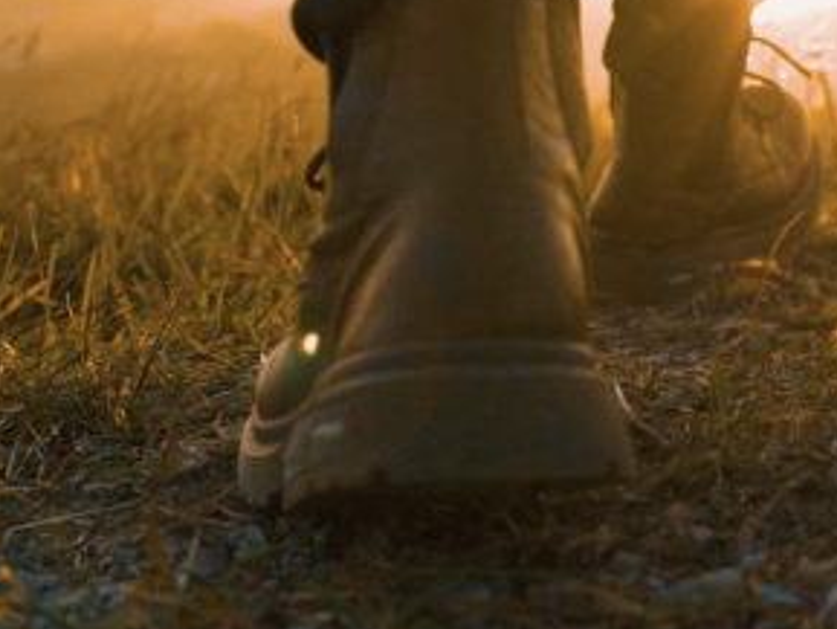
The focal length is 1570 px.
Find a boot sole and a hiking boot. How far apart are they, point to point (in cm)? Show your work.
Boot sole: pixel (441, 430), depth ~ 43.0 cm
Hiking boot: pixel (447, 259), depth ~ 45.6 cm
Offset in the image plane ~ 4.4 cm
Depth offset = 45.6 - 43.0 = 2.6 cm
Distance = sqrt(offset in the image plane**2 + depth offset**2) = sqrt(4.4**2 + 2.6**2) = 5.1 cm
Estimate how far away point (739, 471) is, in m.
0.49
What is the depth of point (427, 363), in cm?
44.4
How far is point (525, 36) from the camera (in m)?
0.48
